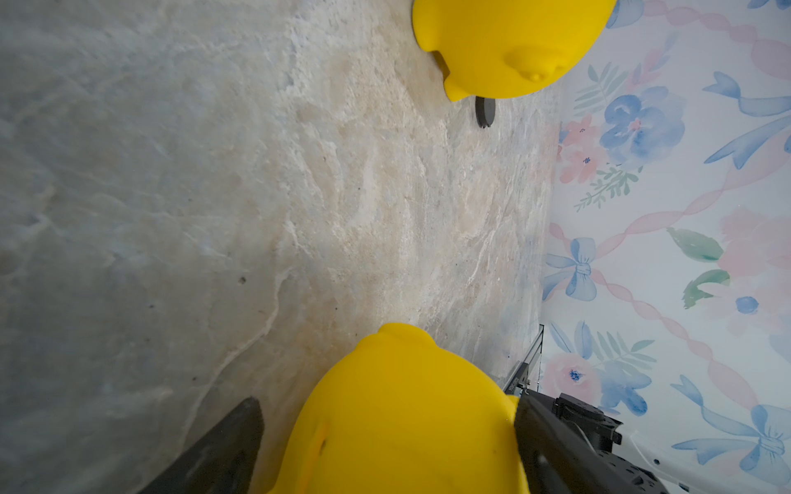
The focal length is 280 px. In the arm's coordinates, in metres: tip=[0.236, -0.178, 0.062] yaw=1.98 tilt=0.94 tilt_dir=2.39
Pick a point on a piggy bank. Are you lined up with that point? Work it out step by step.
Piggy bank: at (509, 45)
Where the gripper would land if it went straight down: (301, 358)
Gap right in the picture ≈ 0.095 m
Gap up in the picture ≈ 0.143 m
Picture right, in the arm's axes = (cos(yaw), sin(yaw)) = (cos(1.98), sin(1.98)) = (-0.398, 0.917)
Picture up, in the arm's axes = (-sin(yaw), cos(yaw)) = (-0.917, -0.398)
Move = gap right × picture right + gap up × picture up = 0.095 × (-0.398, 0.917) + 0.143 × (-0.917, -0.398) = (-0.169, 0.030) m
New position = tip + move = (0.236, -0.178) + (-0.169, 0.030) = (0.067, -0.148) m
Length of the move = √((-0.169)² + 0.030²) = 0.172 m
Lined up (within 0.02 m)? 0.172 ≥ 0.02, so no
